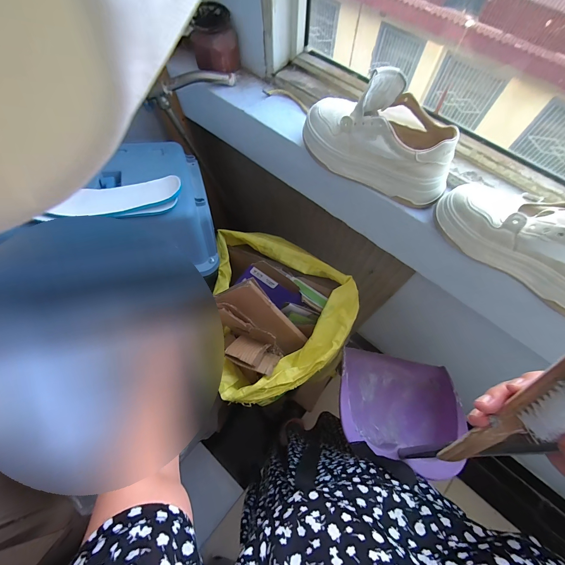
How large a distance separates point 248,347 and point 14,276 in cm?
40.4

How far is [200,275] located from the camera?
59.9cm

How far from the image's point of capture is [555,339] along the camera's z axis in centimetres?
43.8

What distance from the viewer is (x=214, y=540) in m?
1.056

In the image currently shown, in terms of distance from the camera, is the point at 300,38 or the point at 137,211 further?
the point at 300,38

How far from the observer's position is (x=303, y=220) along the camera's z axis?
2.739ft

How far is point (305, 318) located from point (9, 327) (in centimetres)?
51.4

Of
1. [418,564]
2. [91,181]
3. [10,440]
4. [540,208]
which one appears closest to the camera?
[418,564]

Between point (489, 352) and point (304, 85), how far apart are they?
2.170ft

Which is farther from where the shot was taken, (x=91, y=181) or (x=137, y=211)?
(x=91, y=181)

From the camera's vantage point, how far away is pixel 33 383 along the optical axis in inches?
18.01

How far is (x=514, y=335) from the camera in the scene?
49.6cm

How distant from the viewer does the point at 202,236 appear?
562mm

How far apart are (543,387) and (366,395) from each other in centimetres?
52.7

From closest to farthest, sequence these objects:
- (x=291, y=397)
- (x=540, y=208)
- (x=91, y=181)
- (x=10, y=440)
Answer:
(x=540, y=208), (x=10, y=440), (x=91, y=181), (x=291, y=397)

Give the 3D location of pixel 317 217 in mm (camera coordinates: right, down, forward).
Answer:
(100, -183, 789)

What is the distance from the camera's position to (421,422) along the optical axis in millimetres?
664

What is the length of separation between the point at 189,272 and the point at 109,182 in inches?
8.64

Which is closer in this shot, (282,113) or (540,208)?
(540,208)

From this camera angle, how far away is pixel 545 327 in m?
0.437

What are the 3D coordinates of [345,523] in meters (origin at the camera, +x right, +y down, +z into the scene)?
(0.054, 0.208, 0.242)

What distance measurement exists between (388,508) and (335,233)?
24.52 inches

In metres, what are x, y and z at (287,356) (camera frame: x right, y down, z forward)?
(0.011, 0.162, 0.612)
